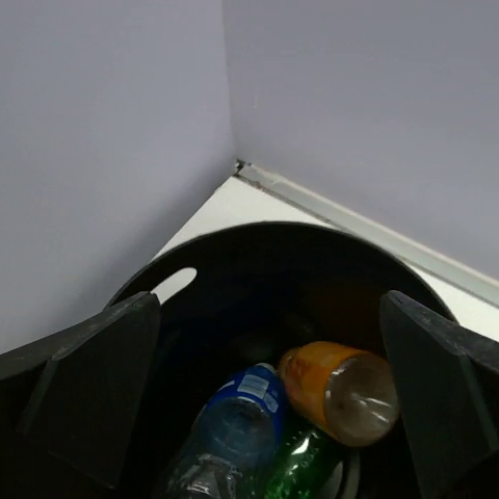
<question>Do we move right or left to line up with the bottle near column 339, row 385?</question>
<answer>It's right for the bottle near column 339, row 385.</answer>
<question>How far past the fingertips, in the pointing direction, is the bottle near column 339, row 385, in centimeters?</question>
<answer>That'd be 2 centimeters.</answer>
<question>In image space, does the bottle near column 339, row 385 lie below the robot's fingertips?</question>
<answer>Yes.</answer>
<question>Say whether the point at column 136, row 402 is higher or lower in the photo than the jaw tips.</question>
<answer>The point at column 136, row 402 is lower in the photo.</answer>
